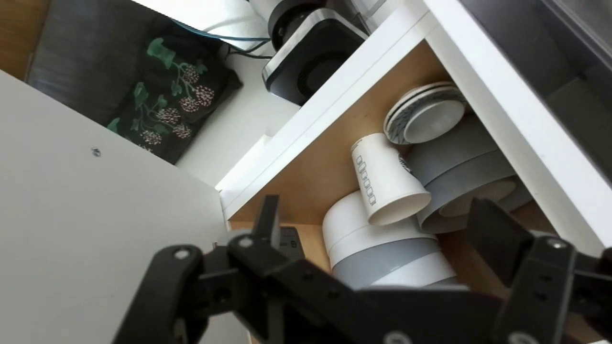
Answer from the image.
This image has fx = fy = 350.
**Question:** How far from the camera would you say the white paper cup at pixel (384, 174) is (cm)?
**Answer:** 39.2cm

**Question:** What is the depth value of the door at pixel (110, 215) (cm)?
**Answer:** 31.4cm

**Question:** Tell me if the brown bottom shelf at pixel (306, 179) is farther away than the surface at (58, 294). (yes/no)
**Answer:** Yes

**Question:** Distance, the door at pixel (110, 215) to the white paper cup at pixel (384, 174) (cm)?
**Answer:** 27.6cm

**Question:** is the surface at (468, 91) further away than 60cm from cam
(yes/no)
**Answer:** No

